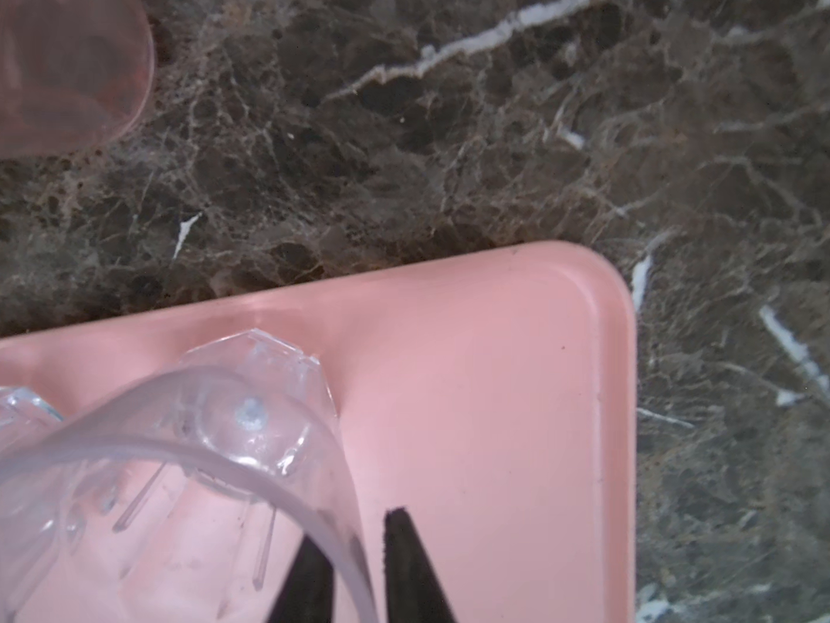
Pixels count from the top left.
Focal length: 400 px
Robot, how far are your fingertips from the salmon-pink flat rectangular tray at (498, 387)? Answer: About 8.7 cm from the salmon-pink flat rectangular tray at (498, 387).
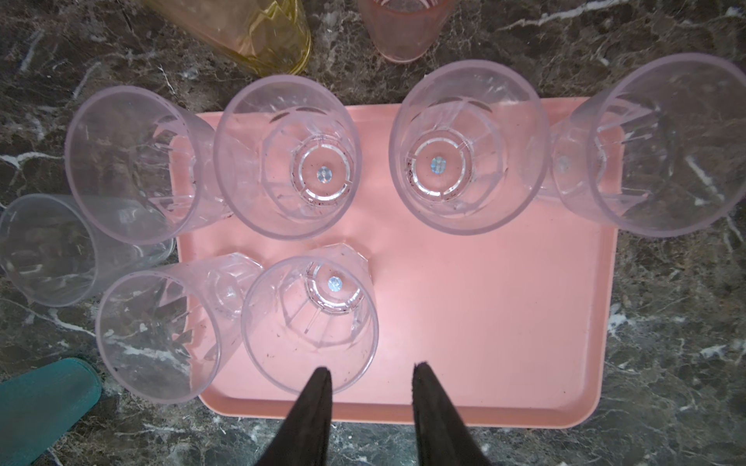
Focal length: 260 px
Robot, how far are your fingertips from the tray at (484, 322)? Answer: About 18.3 cm from the tray at (484, 322).
